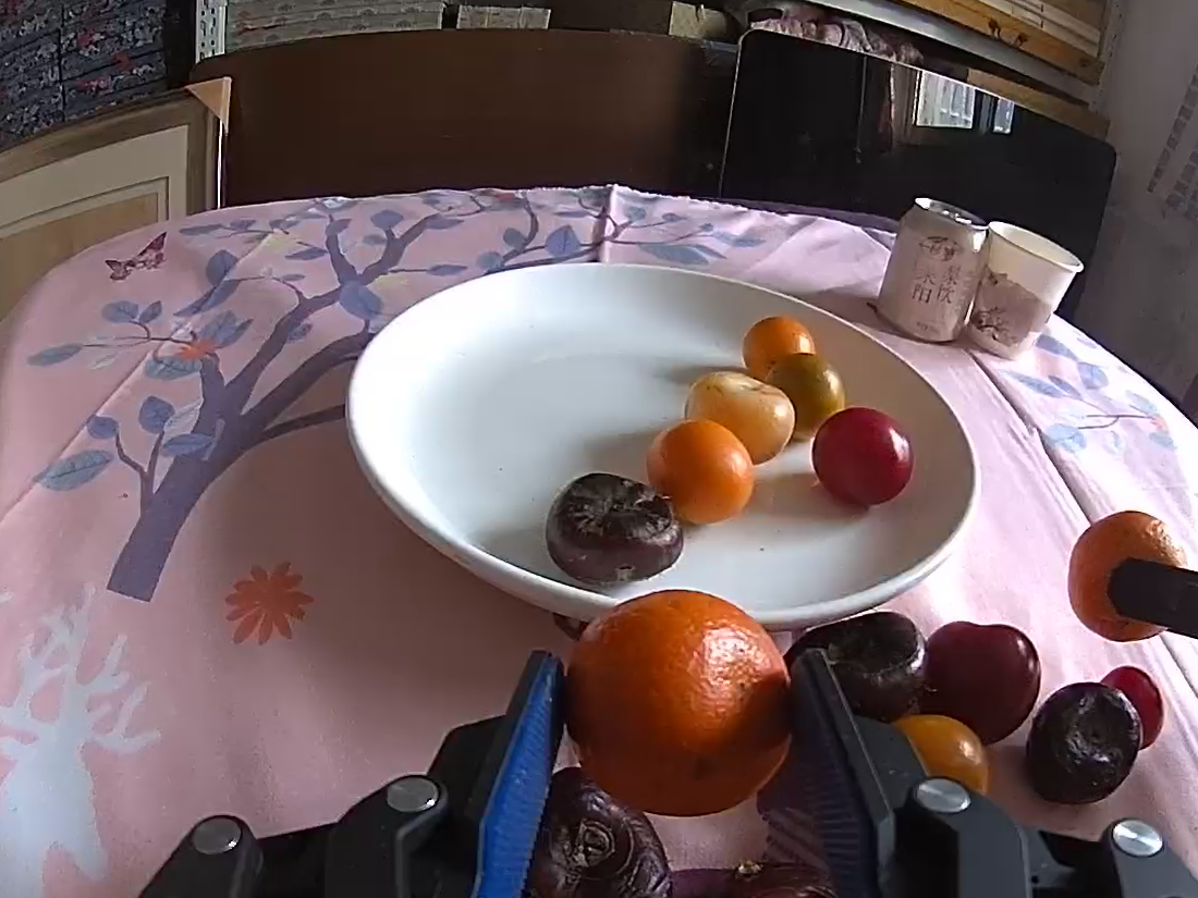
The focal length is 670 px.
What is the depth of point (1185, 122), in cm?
96.8
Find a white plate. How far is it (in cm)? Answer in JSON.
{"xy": [467, 377], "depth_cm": 28.9}
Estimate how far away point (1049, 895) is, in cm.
6.1
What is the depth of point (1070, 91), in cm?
116.3
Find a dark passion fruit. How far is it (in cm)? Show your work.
Position in the image: (614, 529)
Opposite edges: (551, 559), (668, 500)
Apparent size = √((668 - 551)² + (559 - 500)²) = 131 px
Real size ≈ 4.2 cm
Distance from the camera = focal length × real size / apparent size = 670 × 4.2 / 131 = 21.5 cm
